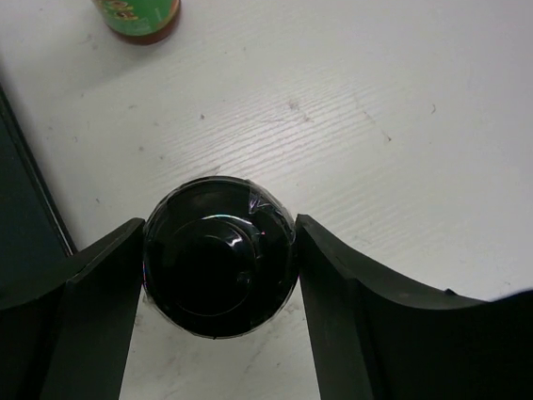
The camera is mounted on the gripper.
Is the black cap's width under 2.1 centimeters? Write 1 for yes and 0 for no. Answer: 0
Along the viewing direction, how far away is the black cap? Answer: Close to 11.4 centimeters.
